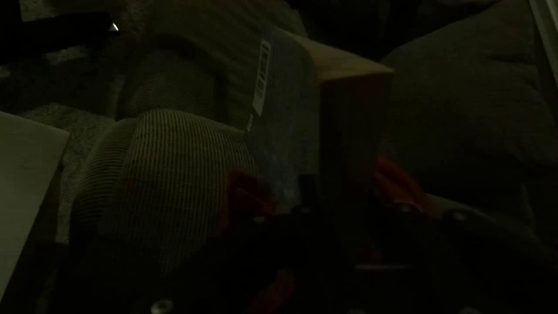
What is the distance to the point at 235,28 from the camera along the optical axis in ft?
2.730

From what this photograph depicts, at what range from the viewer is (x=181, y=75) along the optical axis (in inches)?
26.96

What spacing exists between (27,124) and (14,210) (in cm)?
6.6

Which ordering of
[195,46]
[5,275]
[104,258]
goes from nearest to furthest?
[5,275] < [104,258] < [195,46]

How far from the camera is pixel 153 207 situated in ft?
1.185

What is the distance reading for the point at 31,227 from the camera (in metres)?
0.221

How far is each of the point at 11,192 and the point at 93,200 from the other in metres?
0.153

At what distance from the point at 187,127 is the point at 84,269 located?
0.193 metres

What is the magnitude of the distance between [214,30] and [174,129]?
476 millimetres

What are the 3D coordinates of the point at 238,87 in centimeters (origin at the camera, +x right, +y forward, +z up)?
(-10.6, 78.0, 17.4)

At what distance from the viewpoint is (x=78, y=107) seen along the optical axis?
0.870 meters

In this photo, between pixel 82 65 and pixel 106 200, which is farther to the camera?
pixel 82 65

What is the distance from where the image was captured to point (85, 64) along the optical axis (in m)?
0.915

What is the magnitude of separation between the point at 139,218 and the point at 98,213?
49 millimetres

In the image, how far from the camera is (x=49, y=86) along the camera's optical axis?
33.40 inches

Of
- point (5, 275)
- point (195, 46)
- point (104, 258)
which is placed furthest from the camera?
point (195, 46)

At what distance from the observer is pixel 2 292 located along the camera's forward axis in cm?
19.3

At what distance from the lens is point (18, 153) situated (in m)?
0.233

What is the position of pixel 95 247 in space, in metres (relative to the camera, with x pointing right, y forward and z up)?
(-0.202, 0.347, -0.096)

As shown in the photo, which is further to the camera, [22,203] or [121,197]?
[121,197]

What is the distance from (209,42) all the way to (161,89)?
0.197m

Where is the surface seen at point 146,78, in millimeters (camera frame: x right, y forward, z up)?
(-270, 642, 162)

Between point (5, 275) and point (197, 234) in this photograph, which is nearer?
point (5, 275)
